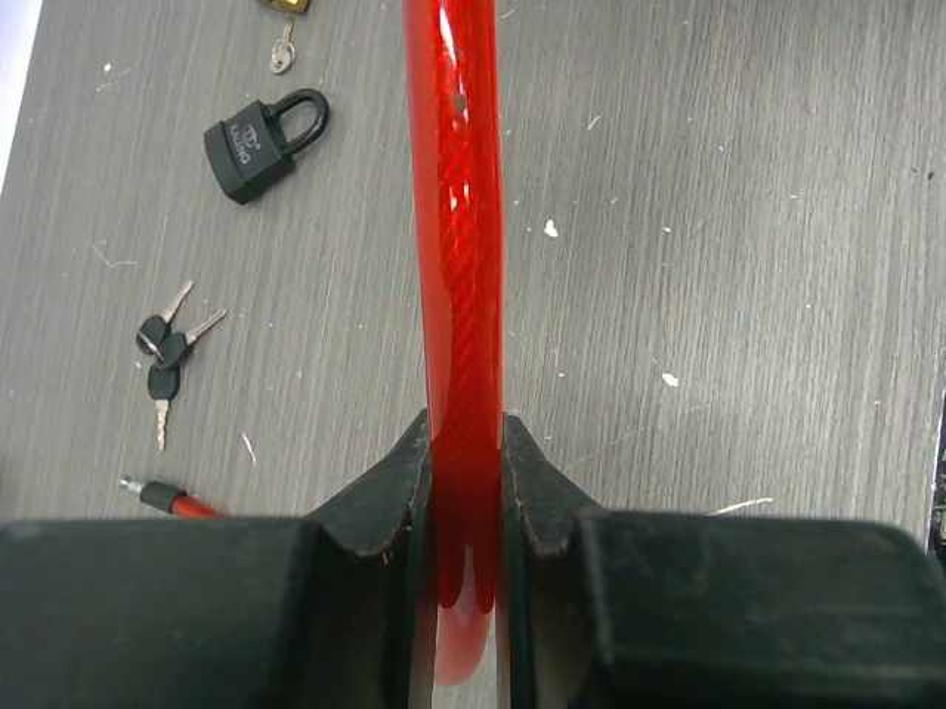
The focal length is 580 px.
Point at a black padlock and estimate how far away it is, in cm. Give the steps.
Position in the image: (247, 148)
Endpoints: (215, 173), (329, 106)
Span in the image = √((329 - 215)² + (173 - 106)²) = 132 px
Real span ≈ 9.0 cm
Distance = focal length × real span / span in the image = 580 × 9.0 / 132 = 39.5 cm
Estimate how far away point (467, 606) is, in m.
0.11
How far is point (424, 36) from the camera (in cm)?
7.3
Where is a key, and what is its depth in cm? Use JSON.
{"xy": [155, 328], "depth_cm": 42.1}
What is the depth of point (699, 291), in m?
0.30
